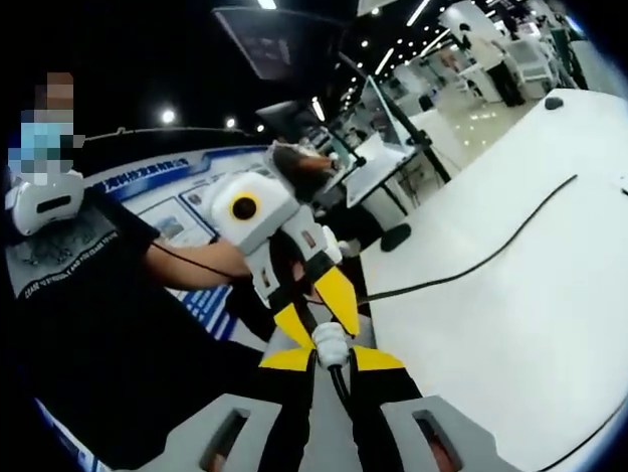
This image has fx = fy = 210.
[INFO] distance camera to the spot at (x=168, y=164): 190.2 cm
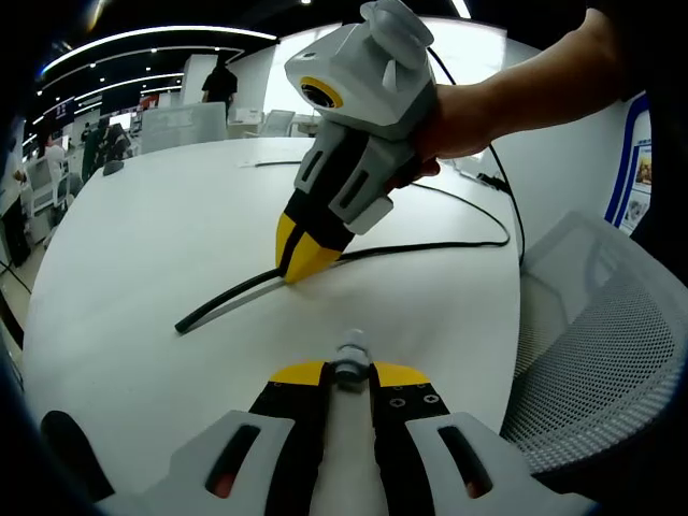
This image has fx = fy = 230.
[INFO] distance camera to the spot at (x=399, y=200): 43.5 cm
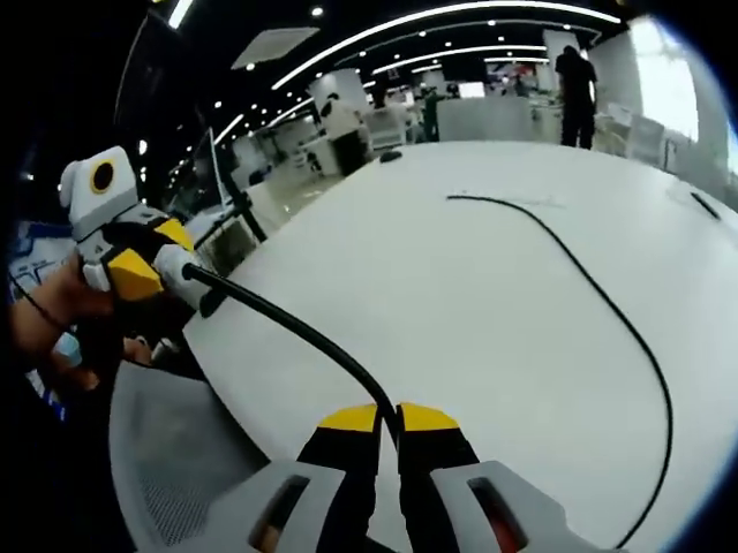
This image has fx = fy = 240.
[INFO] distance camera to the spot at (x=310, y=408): 24.2 cm
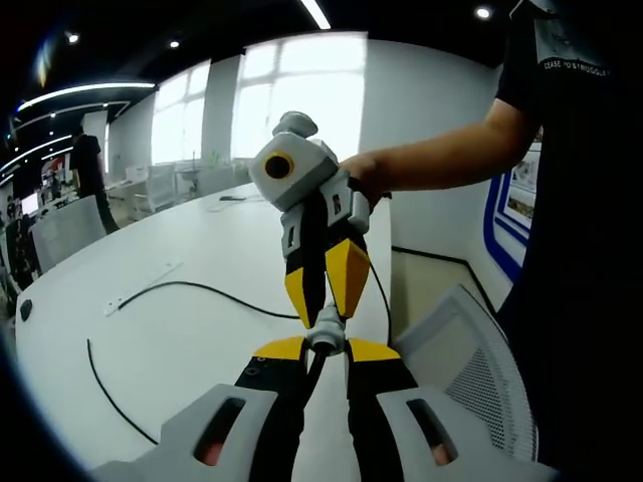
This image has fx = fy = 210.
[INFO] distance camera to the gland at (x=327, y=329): 11.0 cm
